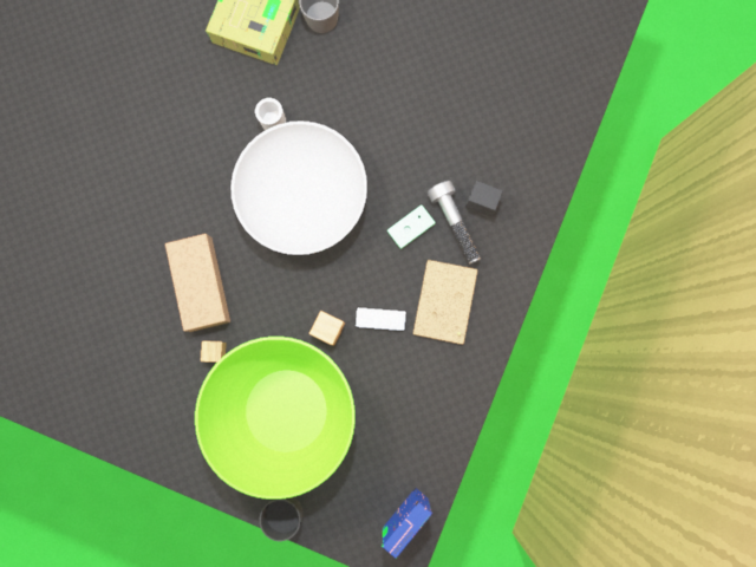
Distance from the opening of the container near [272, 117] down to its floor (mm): 42 millimetres
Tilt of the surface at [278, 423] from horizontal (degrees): 0 deg
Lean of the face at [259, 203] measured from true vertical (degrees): 51 deg
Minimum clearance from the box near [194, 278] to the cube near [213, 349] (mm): 20 millimetres
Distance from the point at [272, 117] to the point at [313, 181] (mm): 117 millimetres
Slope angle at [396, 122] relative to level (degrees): 0 deg
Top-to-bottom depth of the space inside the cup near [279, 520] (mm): 36 millimetres
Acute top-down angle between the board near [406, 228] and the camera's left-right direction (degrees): 37 deg
